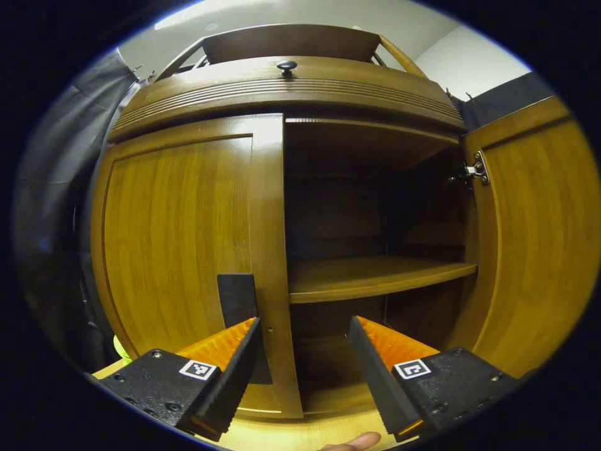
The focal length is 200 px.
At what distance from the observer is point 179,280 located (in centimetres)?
17.2

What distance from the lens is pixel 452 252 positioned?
26.7 cm

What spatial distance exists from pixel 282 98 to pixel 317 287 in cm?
25.0

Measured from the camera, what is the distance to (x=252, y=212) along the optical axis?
182 millimetres

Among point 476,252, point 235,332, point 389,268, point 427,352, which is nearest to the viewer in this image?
point 427,352

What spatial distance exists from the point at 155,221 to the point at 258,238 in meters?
0.120

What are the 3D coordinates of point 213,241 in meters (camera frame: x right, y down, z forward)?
(-0.084, 0.017, 0.179)

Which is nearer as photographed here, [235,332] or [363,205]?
[235,332]

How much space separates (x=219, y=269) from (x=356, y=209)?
463 millimetres

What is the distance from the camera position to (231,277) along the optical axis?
0.143 metres

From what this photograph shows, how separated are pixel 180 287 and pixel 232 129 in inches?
7.80

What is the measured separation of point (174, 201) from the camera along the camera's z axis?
0.587 feet

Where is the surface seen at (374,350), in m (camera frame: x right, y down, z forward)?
(0.041, 0.080, 0.087)

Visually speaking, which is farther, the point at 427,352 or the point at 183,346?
the point at 183,346

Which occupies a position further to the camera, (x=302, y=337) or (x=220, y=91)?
(x=302, y=337)

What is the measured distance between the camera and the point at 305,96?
18.6 cm

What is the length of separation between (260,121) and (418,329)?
0.545 m

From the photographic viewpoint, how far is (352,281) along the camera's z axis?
23.3 cm

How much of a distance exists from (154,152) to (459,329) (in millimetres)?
541

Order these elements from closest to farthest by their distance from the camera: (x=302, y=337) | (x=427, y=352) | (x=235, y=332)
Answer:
(x=427, y=352)
(x=235, y=332)
(x=302, y=337)

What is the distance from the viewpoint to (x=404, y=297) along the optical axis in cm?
45.5

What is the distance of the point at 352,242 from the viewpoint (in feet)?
1.817

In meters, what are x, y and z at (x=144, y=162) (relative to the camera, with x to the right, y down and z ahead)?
(-0.191, -0.088, 0.178)
